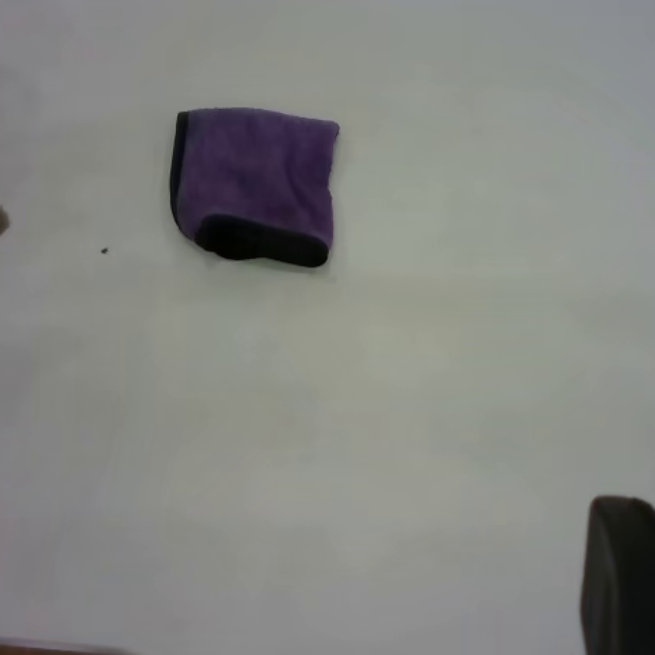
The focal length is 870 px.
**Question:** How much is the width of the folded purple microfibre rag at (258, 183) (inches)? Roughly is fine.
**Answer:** 4 inches

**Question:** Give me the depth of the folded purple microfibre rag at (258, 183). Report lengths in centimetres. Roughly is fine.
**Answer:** 59 centimetres

